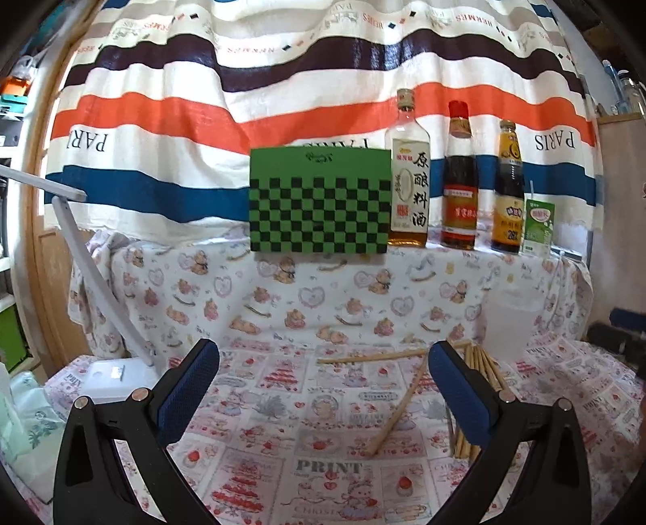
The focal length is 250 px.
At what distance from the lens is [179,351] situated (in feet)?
1.21

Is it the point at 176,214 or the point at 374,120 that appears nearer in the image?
the point at 176,214

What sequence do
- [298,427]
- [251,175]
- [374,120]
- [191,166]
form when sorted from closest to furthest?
[298,427]
[251,175]
[191,166]
[374,120]

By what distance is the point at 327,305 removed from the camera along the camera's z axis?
344 millimetres

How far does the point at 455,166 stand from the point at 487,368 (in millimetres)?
307

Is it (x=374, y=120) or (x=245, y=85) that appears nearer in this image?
(x=245, y=85)

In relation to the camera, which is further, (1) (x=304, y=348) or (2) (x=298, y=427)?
(1) (x=304, y=348)

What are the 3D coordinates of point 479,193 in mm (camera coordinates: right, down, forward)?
(281, -137, 363)

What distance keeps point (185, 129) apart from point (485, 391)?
419 millimetres

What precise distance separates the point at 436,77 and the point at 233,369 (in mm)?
560

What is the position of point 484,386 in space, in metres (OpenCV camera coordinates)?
(0.056, 0.040, 0.065)

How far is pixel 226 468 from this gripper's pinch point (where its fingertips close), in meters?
0.15

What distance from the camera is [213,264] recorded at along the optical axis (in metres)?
0.34

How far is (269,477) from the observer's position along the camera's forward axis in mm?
140

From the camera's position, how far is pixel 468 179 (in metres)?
0.32

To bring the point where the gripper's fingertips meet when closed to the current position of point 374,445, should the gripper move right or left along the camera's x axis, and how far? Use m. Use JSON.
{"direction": "right", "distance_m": 0.047}

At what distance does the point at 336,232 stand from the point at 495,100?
1.312 ft

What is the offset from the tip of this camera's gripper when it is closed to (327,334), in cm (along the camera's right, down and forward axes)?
(0.9, 6.0, 22.8)

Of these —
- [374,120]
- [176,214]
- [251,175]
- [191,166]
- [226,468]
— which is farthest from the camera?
[374,120]

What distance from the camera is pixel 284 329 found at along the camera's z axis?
354mm

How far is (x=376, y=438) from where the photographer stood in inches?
7.32

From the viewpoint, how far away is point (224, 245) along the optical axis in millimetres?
334

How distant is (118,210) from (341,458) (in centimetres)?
45.5

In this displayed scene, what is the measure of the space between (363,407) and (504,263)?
313 mm

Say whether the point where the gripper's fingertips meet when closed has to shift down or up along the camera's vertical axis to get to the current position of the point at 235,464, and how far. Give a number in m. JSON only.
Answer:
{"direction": "down", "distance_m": 0.126}

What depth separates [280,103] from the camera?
30.7cm

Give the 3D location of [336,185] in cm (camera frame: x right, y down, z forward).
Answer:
(1.7, -10.0, 28.1)
